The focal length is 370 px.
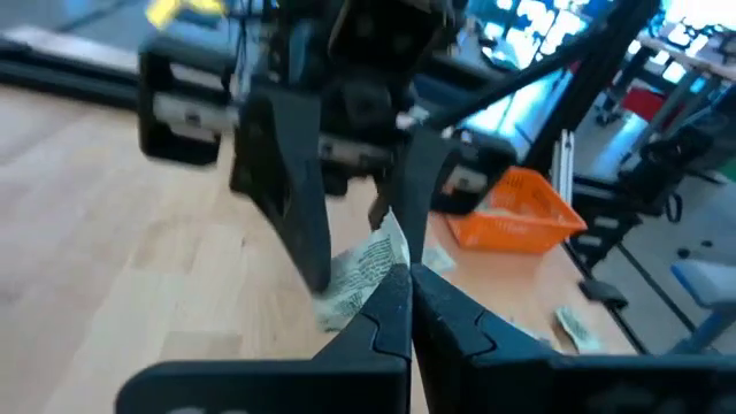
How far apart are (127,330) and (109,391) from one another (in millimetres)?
40

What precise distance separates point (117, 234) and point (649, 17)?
1.965 ft

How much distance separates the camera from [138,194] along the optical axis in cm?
33.9

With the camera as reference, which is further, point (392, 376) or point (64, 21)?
point (64, 21)

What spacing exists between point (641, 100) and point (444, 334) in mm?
4474

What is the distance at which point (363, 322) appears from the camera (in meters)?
0.070

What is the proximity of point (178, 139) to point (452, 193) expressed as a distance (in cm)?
15.1

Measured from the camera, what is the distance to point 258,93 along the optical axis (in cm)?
14.4

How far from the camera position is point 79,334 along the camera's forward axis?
0.231m

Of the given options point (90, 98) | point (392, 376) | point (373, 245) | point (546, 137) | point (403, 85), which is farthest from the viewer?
point (546, 137)

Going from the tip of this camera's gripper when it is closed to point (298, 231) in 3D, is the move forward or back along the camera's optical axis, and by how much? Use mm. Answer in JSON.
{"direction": "forward", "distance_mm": 27}

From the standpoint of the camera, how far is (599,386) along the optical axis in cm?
3.5

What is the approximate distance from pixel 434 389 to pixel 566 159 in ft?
1.719

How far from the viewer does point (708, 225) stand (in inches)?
101.21

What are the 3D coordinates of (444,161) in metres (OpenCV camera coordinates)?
(0.036, -0.024, 0.181)

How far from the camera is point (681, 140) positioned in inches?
22.42

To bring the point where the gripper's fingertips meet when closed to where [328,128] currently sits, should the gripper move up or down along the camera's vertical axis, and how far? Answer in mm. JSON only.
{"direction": "up", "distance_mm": 59}

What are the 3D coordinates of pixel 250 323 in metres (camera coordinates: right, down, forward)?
(-0.088, 0.082, 0.271)

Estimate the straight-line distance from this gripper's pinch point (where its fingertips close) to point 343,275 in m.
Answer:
0.028

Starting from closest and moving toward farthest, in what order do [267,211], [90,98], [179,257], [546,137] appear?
[267,211]
[179,257]
[90,98]
[546,137]

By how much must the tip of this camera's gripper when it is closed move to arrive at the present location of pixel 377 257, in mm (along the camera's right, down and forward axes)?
(-8, -4, 15)

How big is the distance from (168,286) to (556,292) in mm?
374

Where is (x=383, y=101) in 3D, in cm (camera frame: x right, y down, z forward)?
(0.6, -5.3, 18.2)

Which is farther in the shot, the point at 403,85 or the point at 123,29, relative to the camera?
the point at 123,29

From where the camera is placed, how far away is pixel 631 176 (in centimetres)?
63.8

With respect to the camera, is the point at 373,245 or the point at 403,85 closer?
the point at 373,245

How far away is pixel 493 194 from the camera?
0.501 m
